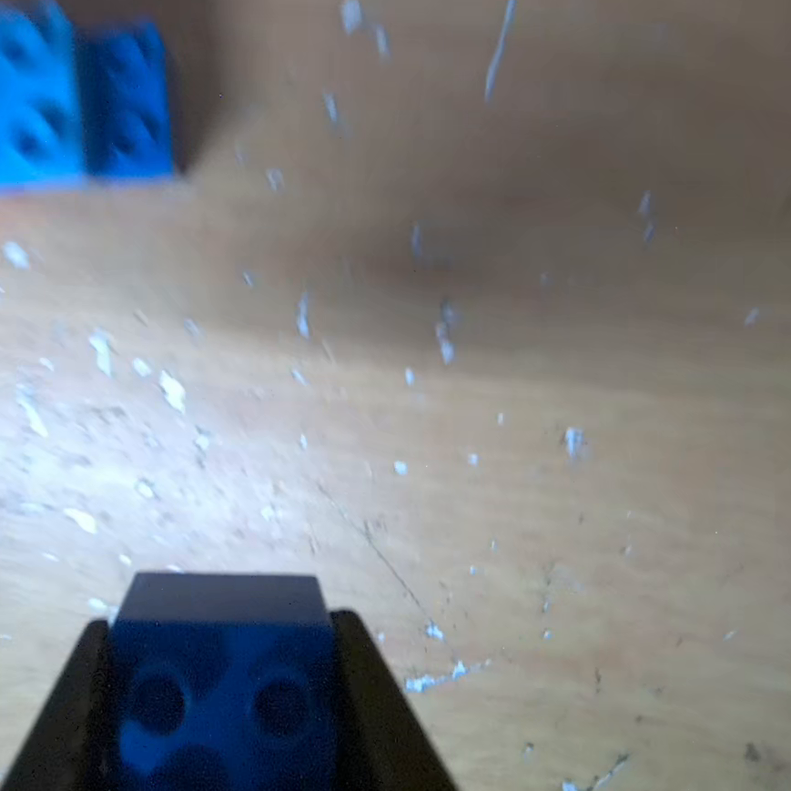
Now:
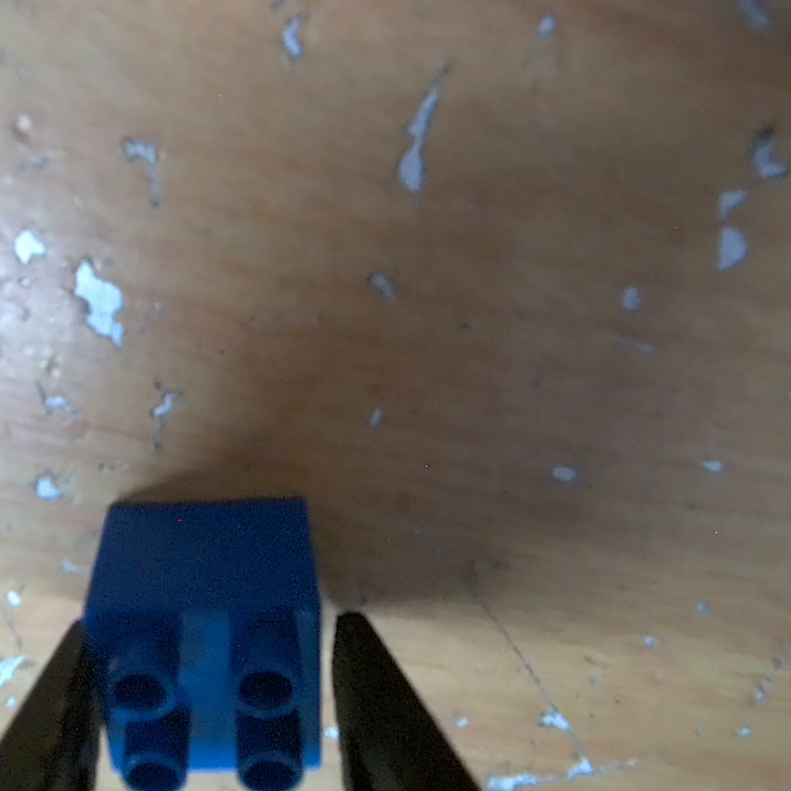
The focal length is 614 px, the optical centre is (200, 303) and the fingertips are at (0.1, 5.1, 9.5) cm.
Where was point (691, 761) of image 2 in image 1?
[523, 659]
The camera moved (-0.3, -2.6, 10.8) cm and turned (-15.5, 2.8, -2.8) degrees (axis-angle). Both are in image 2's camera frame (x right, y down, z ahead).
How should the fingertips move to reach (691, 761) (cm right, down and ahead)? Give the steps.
Same point in image 1: (523, 659)
Lens distortion: small
Without the rotation = (523, 659) rotated by (15.5, -2.8, 2.8) degrees = (442, 470)
Parallax in y = 470 - 761 = -291 px
Pixels from centre = 470 - 303 = 167 px
Depth = (focal length × move down - pixels from centre × move ahead) / parallax = (614 × (-2.6) - 167 × 10.8) / (-291) = (-1596.4 - 1803.6) / (-291) = -3400 / (-291) = 11.7 cm
Right of the camera ≈ 9.4 cm
Down from the camera ≈ 8.2 cm
From the fingertips = (right, down, depth) - fingertips = (9.4, 8.2, 11.7) - (0.1, 5.1, 9.5) = (9.3, 3.1, 2.2) cm
If I closed now, would that point be between the fingertips? no
